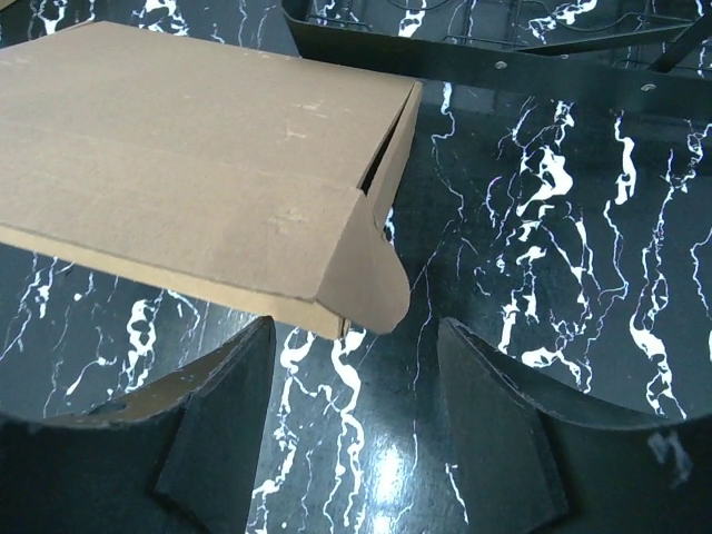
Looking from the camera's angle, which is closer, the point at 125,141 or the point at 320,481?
the point at 125,141

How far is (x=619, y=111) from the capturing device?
13.07 inches

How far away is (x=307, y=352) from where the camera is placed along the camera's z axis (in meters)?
0.337

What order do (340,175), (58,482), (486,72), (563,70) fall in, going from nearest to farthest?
(58,482)
(340,175)
(563,70)
(486,72)

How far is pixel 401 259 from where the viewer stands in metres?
0.337

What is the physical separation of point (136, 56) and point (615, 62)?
33.7 cm

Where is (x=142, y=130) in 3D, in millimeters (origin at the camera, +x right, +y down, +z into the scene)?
(-102, -66, 202)

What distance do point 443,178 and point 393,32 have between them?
5.11 inches

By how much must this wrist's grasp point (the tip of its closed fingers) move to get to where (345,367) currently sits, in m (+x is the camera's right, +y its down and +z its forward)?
(-0.010, 0.054, 0.184)

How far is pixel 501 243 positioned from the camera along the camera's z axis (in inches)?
13.03

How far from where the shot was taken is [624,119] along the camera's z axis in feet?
1.086

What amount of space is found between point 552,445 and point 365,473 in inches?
11.56

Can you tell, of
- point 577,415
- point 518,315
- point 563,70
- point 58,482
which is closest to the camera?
point 58,482

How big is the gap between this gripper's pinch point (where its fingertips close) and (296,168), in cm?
7.9

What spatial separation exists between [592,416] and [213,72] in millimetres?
275

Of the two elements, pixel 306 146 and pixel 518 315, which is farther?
pixel 518 315

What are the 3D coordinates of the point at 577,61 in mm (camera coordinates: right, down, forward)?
(137, -132, 271)

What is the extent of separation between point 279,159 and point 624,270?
0.269 meters

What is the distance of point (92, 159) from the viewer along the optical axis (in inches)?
7.16

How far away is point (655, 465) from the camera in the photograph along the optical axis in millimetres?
44

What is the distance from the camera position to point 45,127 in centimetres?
19.8

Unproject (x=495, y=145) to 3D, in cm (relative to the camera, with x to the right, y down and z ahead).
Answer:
(10.5, -9.9, 33.8)

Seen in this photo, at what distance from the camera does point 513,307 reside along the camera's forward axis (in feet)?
1.069

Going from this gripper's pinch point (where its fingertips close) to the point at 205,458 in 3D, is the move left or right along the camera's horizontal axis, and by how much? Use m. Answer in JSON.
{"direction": "left", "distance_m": 0.027}

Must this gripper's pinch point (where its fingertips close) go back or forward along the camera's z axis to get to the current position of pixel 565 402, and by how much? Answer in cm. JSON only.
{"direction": "back", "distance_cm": 7.1}

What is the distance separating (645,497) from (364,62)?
1.084 ft

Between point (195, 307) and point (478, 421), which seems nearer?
point (478, 421)
